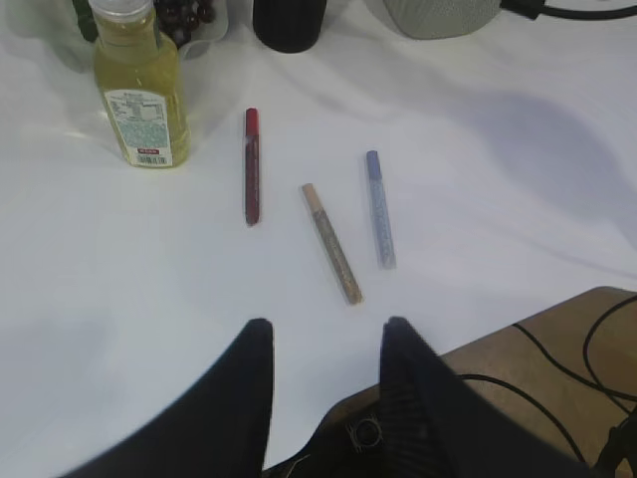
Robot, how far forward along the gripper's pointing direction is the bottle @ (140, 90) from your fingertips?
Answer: 0.277 meters.
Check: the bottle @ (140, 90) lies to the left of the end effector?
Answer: yes
